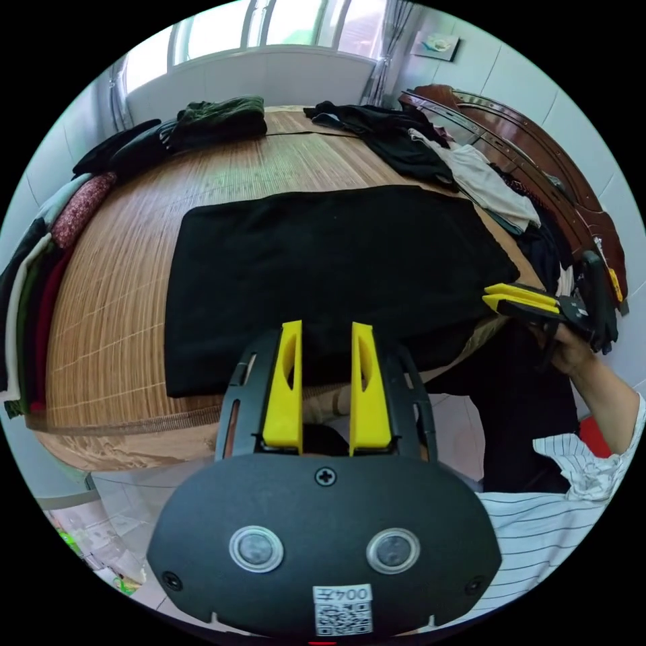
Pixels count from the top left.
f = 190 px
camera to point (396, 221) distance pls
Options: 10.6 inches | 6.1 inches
10.6 inches
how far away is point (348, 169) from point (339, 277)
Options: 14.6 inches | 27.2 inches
14.6 inches
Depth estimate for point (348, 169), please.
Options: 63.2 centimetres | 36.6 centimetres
36.6 centimetres
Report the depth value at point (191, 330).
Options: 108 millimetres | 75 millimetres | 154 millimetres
154 millimetres
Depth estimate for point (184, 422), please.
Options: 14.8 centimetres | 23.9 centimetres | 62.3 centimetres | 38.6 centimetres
14.8 centimetres
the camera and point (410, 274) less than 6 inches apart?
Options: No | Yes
No
